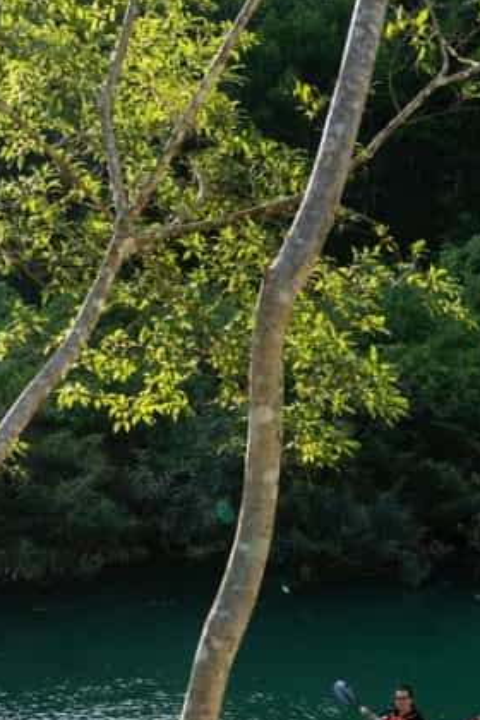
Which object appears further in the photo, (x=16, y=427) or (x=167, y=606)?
(x=167, y=606)

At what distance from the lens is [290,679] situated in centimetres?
1902

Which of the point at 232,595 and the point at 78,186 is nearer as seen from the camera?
the point at 232,595

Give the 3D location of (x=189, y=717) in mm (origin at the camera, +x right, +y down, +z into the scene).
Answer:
(-209, 1481, 5363)

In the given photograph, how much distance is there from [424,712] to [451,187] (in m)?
20.3

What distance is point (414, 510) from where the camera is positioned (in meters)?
25.5

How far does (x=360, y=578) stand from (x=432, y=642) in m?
4.53

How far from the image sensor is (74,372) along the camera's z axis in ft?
69.2

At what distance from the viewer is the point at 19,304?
31.4 ft

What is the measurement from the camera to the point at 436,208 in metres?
35.4

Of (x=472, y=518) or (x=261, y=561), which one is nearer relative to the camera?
(x=261, y=561)

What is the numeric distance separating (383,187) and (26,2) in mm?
27207

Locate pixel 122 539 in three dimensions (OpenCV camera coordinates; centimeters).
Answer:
(-223, 340, 2461)

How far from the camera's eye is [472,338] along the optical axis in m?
27.2

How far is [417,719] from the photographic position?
14.8 meters

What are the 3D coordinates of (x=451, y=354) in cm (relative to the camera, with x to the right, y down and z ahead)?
(423, -11, 2663)

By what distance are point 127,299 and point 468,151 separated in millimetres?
27225

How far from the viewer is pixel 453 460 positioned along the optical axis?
2611cm

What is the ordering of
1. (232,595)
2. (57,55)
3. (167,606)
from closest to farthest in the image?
(232,595)
(57,55)
(167,606)

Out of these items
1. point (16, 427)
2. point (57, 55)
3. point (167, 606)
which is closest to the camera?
point (16, 427)

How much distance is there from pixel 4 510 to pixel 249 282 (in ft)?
51.1

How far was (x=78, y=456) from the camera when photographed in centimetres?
2421

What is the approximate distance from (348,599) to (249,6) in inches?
675
